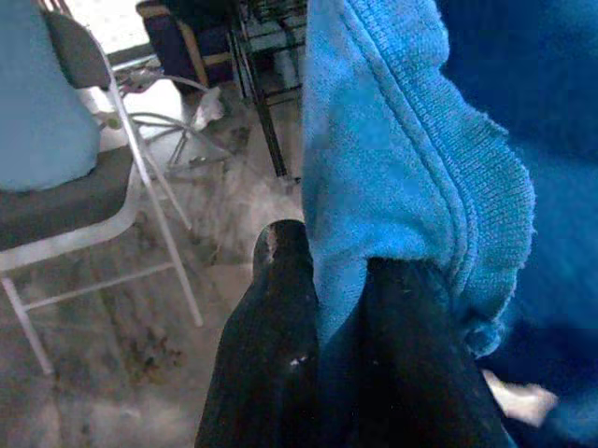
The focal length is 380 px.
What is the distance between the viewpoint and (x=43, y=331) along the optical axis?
1.029 metres

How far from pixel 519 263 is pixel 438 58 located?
0.141 ft

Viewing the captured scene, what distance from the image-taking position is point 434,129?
70 mm

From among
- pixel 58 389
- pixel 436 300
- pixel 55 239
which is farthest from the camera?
pixel 58 389

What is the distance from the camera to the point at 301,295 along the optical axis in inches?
2.41

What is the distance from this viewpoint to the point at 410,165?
0.231 feet

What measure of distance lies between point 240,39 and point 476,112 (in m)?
1.232

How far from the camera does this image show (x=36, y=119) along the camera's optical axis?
2.617 ft

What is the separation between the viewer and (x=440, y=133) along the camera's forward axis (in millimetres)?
70

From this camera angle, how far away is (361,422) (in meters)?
0.064

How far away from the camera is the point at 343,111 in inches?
2.79

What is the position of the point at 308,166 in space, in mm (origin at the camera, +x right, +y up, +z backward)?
(1, 11, -74)

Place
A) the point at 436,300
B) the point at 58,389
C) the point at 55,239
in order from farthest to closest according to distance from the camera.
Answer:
the point at 58,389 > the point at 55,239 > the point at 436,300

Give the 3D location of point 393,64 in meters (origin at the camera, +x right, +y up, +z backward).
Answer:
(0.017, 0.029, -0.069)

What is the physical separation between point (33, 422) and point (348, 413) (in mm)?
1083

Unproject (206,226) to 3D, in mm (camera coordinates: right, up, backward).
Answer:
(-318, -11, -1273)

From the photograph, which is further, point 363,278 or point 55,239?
point 55,239

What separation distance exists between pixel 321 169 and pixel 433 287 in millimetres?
30

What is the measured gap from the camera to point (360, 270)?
0.220 ft

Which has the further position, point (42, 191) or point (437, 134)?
point (42, 191)

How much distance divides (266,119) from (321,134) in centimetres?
120.1

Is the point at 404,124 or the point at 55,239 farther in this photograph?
the point at 55,239

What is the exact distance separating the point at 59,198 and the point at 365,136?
92.5 centimetres
